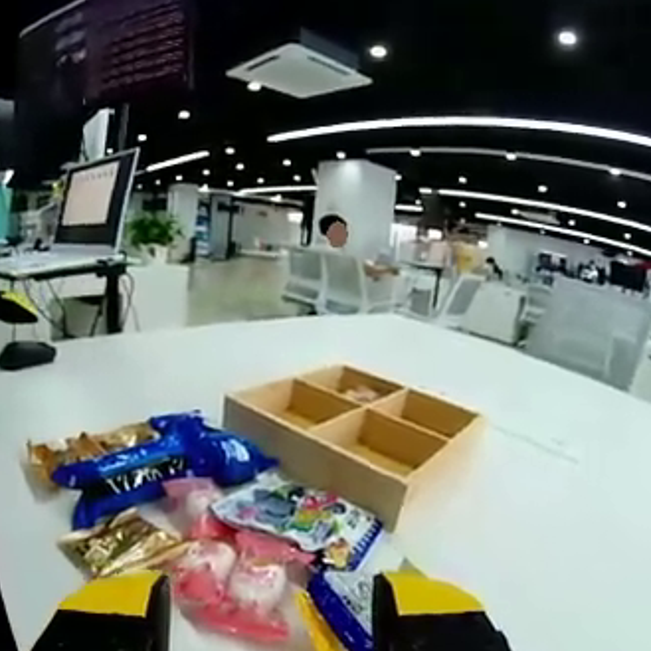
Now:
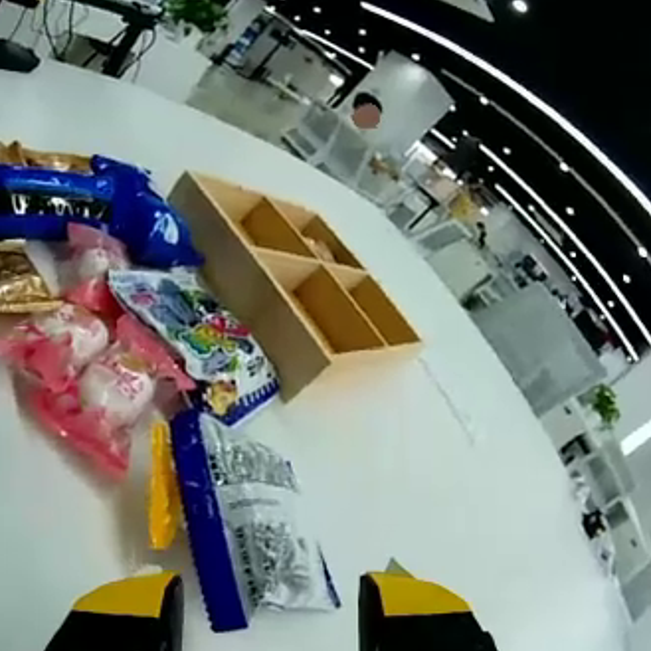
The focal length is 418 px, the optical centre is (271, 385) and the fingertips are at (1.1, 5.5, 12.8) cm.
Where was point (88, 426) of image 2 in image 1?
[248, 617]
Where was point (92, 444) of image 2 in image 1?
[257, 628]
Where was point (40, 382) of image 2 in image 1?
[200, 603]
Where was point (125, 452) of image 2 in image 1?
[283, 622]
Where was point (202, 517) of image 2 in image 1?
[357, 641]
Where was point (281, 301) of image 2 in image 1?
[347, 459]
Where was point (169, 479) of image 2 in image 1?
[322, 627]
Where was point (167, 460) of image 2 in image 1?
[315, 615]
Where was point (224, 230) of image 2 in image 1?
[277, 428]
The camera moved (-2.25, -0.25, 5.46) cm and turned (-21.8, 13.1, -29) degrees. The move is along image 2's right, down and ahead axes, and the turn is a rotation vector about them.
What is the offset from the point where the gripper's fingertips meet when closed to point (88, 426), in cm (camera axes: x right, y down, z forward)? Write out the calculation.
Same point in image 1: (248, 617)
Lens distortion: too large to triangulate
Depth ≈ 15.6 cm
Right of the camera ≈ -7.4 cm
Down from the camera ≈ 1.6 cm
From the fingertips = (right, down, depth) − fingertips = (-7.4, 1.6, 15.6) − (1.1, 5.5, 12.8) = (-8.5, -3.9, 2.8) cm
Is that point where the fingertips would close? no
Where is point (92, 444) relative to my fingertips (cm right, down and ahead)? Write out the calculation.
Same point in image 1: (257, 628)
Lens distortion: too large to triangulate
Depth ≈ 15.7 cm
Right of the camera ≈ -7.3 cm
Down from the camera ≈ 2.4 cm
From the fingertips = (right, down, depth) − fingertips = (-7.3, 2.4, 15.7) − (1.1, 5.5, 12.8) = (-8.4, -3.1, 2.9) cm
Is that point where the fingertips would close? no
